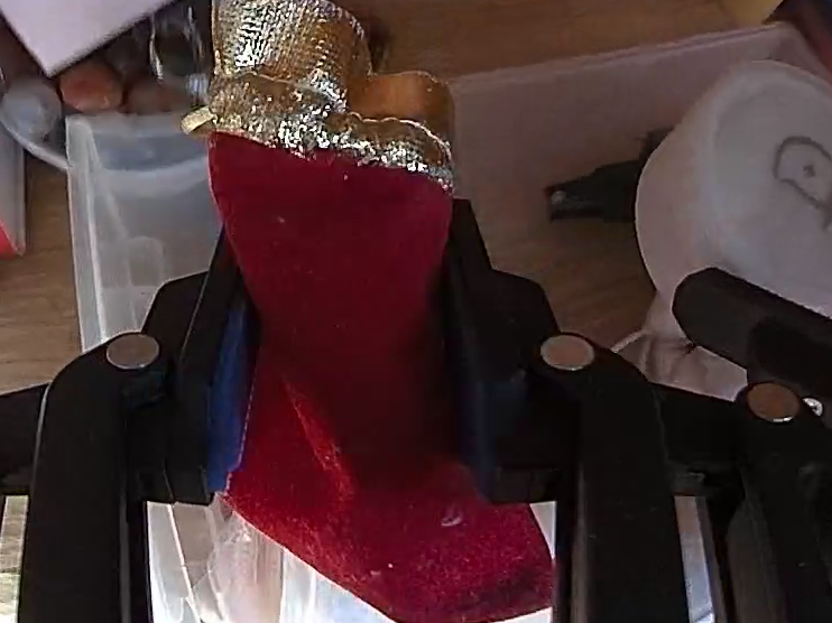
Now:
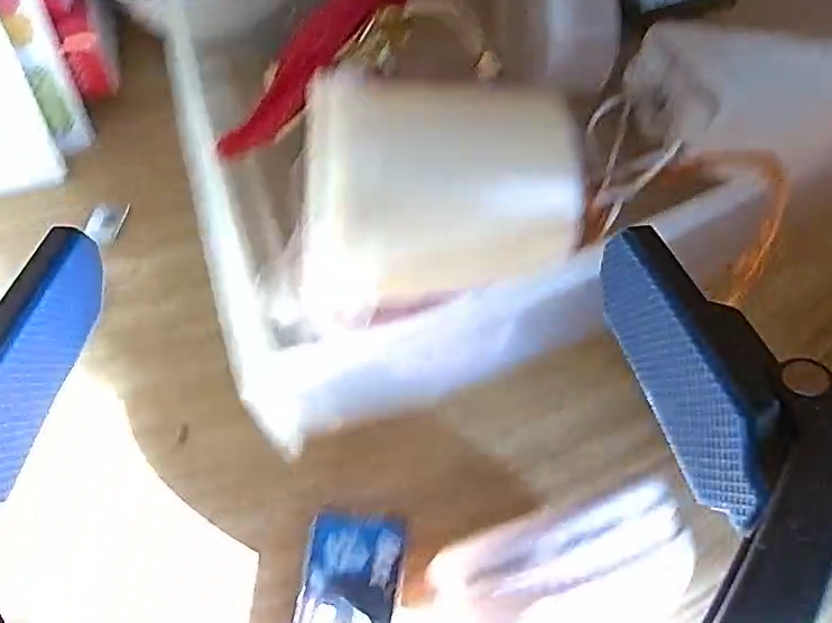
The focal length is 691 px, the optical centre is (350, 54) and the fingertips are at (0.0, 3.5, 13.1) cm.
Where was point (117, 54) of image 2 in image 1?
[22, 205]
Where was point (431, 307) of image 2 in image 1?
out of view
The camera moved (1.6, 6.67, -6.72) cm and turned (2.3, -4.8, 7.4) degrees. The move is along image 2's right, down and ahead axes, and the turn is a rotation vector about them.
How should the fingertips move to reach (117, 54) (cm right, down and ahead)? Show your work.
Match in image 1: (22, 205)
Lens distortion: significant, but it mostly cancels in the depth
Corrected for the turn = (22, 205) rotated by (-2.3, 4.8, -7.4) degrees = (110, 265)
Shift in y = 265 - 54 = 211 px
Pixels from centre = 265 - 54 = 211 px
Depth = (focal length * move down - pixels from centre * move ahead) / shift = (691 * 6.67 - 211 * (-6.72)) / 211 = (4608.97 - (-1417.92)) / 211 = 6026.89 / 211 = 28.6 cm
Right of the camera ≈ -10.1 cm
Down from the camera ≈ 0.0 cm
From the fingertips = (right, down, depth) - fingertips = (-10.1, 0.0, 28.6) - (0.0, 3.5, 13.1) = (-10.1, -3.5, 15.5) cm
If I closed now, would that point be between the fingertips? no
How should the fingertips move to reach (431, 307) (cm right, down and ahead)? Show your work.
Match in image 1: out of view, so can't triangulate
Depth by eye ≈ 14.6 cm
Right of the camera ≈ 1.8 cm
Down from the camera ≈ 5.6 cm
From the fingertips = (right, down, depth) - fingertips = (1.8, 5.6, 14.6) - (0.0, 3.5, 13.1) = (1.8, 2.1, 1.5) cm
If I closed now, would that point be between the fingertips? no
